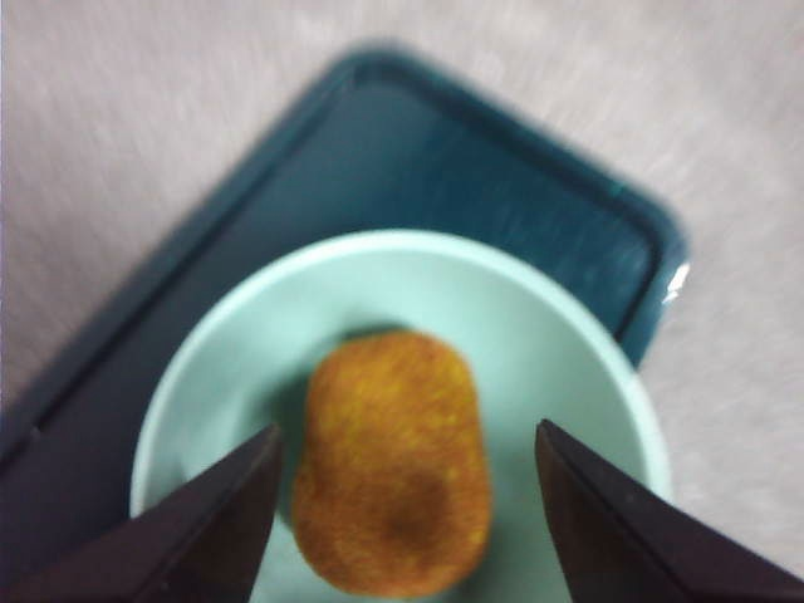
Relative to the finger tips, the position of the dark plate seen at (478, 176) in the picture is higher.
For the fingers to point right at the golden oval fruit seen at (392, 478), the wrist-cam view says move down.
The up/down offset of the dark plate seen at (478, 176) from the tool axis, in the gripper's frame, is 38 millimeters up.
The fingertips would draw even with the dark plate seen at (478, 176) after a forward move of 131 millimeters.
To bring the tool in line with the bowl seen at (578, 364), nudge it right.
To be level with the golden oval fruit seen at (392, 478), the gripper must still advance 15 millimeters.
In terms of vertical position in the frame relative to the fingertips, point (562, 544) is further down.
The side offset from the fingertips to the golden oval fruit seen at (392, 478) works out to 6 millimeters to the left.
